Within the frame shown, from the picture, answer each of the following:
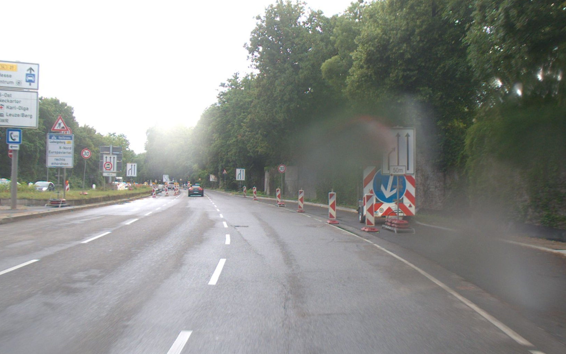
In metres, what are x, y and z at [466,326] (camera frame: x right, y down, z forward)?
(2.02, 1.57, 6.10)

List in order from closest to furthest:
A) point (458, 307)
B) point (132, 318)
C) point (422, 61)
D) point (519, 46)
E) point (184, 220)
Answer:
point (132, 318) → point (458, 307) → point (519, 46) → point (184, 220) → point (422, 61)

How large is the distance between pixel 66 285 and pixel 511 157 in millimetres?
17611

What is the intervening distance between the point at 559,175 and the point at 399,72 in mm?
10342

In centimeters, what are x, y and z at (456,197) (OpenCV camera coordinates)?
(892, 100, 2846)

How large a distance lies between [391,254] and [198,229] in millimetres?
8318

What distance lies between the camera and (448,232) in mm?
18607

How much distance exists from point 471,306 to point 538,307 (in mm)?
823

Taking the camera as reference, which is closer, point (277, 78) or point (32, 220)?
point (32, 220)

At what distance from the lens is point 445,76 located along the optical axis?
28.9 m

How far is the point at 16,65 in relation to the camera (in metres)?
23.6

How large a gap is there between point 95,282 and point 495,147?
17.5 meters

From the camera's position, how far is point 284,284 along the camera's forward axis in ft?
29.0

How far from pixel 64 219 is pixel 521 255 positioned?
613 inches

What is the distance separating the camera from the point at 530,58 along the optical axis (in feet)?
52.6

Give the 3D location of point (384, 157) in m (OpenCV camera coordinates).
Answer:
(3.62, -0.66, 19.72)

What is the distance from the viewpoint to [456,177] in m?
28.7

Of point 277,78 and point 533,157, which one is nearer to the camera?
point 533,157

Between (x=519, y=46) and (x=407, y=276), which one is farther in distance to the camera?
(x=519, y=46)

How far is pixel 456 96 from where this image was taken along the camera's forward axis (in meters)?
28.7

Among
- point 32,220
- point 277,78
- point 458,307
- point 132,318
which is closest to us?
point 132,318

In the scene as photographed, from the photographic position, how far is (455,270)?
1002 cm

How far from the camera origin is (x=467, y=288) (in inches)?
326
